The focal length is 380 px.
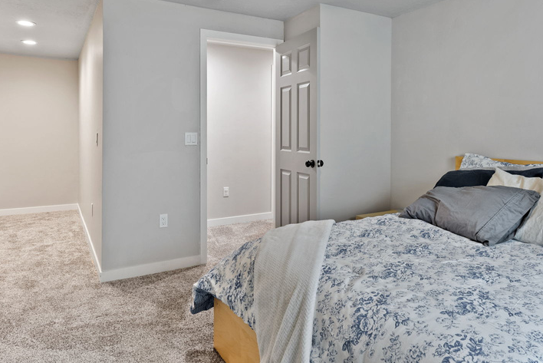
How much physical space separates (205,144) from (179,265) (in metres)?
1.08

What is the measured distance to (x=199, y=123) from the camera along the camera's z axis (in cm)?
335

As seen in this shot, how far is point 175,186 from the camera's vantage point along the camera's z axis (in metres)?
3.31

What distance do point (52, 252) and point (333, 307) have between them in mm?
3391

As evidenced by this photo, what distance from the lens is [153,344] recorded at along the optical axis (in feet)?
7.09

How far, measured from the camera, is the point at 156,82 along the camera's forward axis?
3.14 metres

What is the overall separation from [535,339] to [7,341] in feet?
8.15

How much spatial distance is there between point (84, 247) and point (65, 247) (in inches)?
7.6

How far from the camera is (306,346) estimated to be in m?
1.33

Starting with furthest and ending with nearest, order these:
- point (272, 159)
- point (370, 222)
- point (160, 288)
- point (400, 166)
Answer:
point (272, 159), point (400, 166), point (160, 288), point (370, 222)

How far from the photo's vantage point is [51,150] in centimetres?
542

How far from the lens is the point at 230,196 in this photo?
494 centimetres

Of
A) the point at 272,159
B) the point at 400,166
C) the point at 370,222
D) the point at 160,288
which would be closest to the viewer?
the point at 370,222

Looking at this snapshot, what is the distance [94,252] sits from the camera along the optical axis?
11.4 feet

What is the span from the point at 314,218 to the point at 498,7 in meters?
2.17

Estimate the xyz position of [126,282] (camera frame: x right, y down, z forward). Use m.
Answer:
(-1.15, 0.79, 3.06)

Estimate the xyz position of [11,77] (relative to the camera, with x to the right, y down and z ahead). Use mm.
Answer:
(-3585, -1428, 5055)

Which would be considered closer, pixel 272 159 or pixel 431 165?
pixel 431 165

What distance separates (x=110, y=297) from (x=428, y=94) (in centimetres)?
309

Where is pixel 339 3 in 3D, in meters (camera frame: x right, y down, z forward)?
(0.59, -1.54, 3.22)

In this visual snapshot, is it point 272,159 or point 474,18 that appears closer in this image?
point 474,18

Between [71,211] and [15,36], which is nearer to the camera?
[15,36]

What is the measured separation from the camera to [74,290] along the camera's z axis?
9.43 feet
